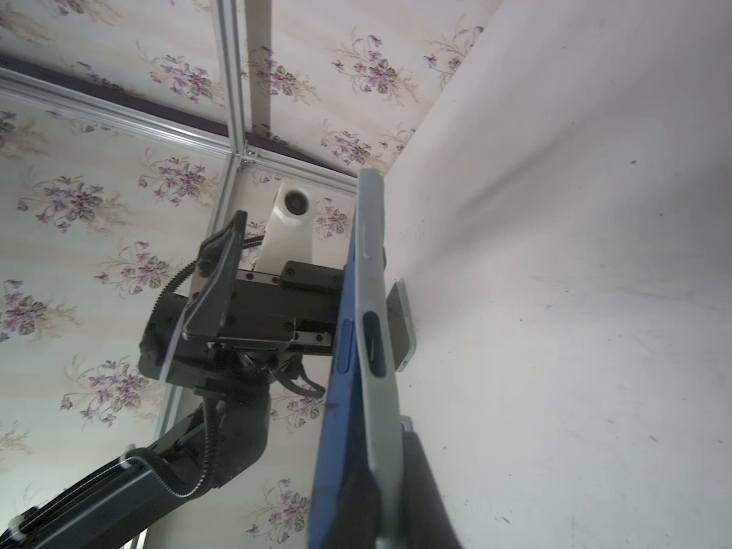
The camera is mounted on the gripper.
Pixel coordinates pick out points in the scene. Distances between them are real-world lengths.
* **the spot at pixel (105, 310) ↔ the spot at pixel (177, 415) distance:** 255 mm
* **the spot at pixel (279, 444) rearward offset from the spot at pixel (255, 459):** 419 mm
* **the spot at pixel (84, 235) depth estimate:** 705 mm
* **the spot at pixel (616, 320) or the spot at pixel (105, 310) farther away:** the spot at pixel (105, 310)
